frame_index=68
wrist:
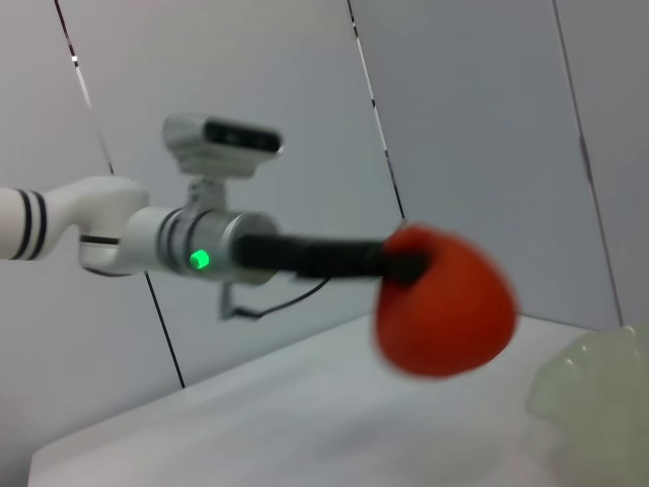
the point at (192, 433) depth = 0.696 meters.
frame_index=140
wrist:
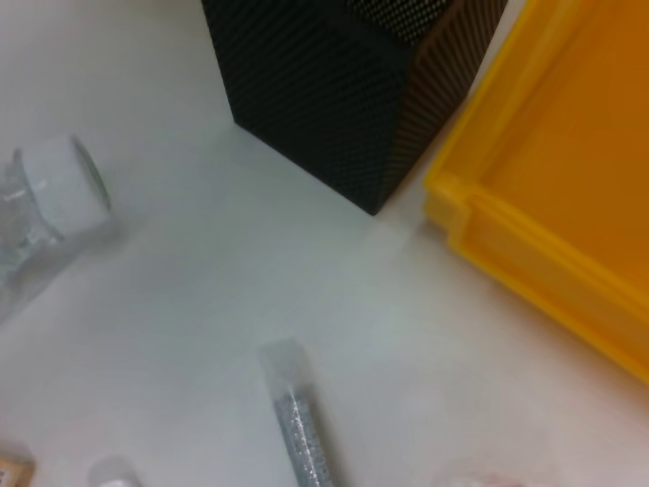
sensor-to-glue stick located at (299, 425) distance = 0.213 meters.
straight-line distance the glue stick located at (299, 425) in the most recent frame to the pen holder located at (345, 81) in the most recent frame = 0.117 meters.
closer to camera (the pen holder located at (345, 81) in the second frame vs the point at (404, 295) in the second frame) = The pen holder located at (345, 81) in the second frame.
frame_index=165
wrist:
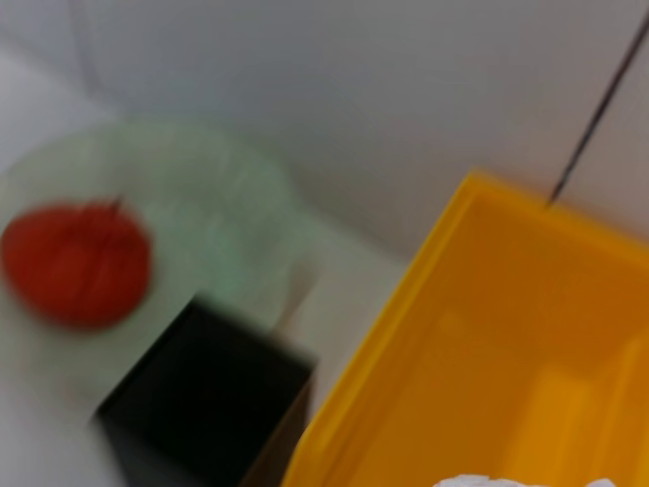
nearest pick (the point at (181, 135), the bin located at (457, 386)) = The bin located at (457, 386).
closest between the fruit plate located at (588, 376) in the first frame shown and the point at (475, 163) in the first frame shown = The fruit plate located at (588, 376) in the first frame shown.
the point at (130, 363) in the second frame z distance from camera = 0.224 meters.
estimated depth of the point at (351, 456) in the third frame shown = 0.368 meters.
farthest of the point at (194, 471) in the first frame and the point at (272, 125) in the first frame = The point at (272, 125) in the first frame.
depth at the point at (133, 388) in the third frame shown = 0.297 meters.
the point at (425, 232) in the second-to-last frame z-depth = 0.242 meters.
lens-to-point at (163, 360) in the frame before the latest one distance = 0.224 meters.
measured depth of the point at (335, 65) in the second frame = 0.164 meters.
